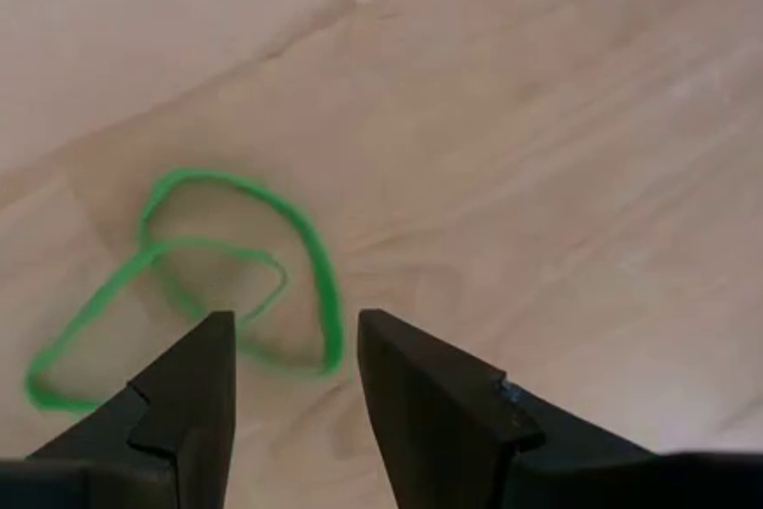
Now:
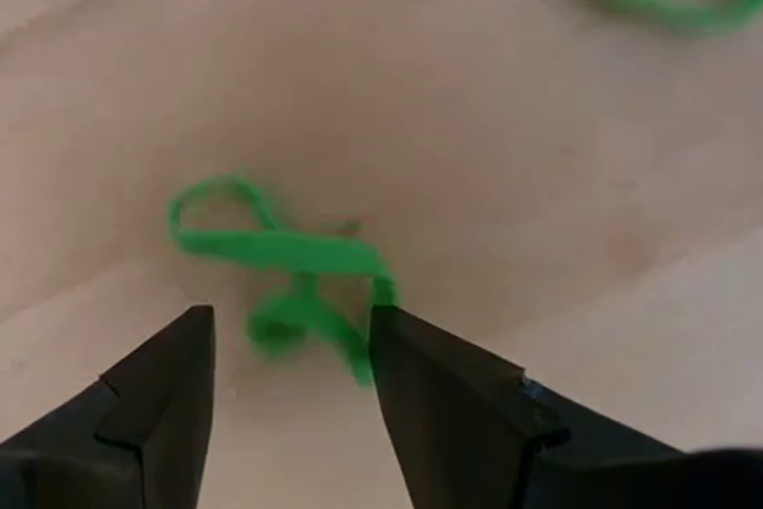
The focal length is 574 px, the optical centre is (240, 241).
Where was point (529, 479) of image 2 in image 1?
on the gripper
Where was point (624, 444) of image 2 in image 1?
on the gripper
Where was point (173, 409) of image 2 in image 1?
on the gripper
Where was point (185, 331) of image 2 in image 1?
on the gripper
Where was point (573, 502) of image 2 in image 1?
on the gripper
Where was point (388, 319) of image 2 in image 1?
on the gripper
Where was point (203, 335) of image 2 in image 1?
on the gripper
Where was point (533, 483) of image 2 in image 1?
on the gripper
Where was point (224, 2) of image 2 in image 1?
out of view
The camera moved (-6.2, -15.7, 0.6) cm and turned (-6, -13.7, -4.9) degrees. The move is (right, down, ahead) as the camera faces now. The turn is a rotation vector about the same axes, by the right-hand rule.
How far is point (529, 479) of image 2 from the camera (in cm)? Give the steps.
In image 1: it moves with the camera, so can't triangulate
Depth by eye ≈ 5.9 cm
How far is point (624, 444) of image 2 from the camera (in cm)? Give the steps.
In image 1: it moves with the camera, so can't triangulate
Depth by eye ≈ 5.9 cm
